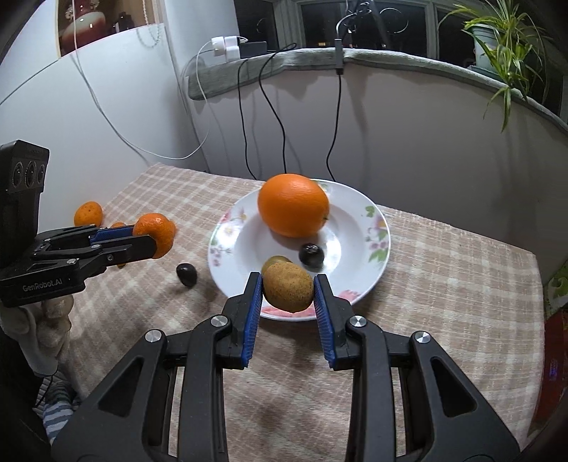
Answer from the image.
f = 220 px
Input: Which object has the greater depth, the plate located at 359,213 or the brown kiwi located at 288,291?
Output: plate
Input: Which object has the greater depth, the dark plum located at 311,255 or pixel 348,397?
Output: dark plum located at 311,255
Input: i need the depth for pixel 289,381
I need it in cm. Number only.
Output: 13.9
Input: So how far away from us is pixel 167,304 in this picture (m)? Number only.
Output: 0.201
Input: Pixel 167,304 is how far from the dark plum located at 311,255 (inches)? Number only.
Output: 6.4
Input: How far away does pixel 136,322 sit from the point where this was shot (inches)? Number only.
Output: 7.2
